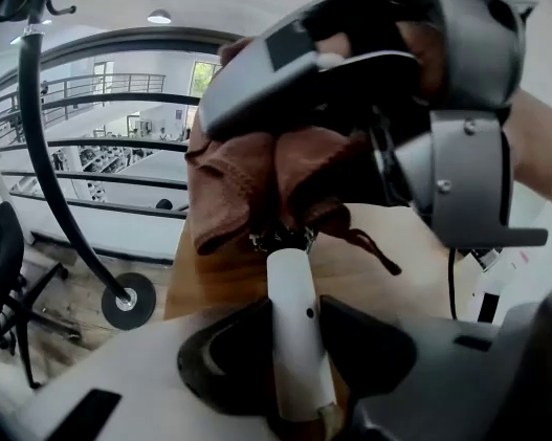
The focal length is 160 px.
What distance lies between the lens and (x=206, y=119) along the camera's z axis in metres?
0.085

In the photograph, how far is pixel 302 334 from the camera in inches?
2.55

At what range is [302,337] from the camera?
0.210ft

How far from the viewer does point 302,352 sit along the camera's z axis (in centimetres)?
6.0

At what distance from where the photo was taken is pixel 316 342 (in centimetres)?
6.4

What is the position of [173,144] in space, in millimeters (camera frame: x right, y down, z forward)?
(-401, -290, 530)

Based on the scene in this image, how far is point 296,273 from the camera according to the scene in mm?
80

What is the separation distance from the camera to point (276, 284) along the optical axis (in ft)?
0.264

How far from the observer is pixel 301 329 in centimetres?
6.6

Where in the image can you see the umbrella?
(259, 182)

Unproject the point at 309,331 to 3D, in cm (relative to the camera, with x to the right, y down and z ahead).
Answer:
(1.5, 5.3, 6.6)
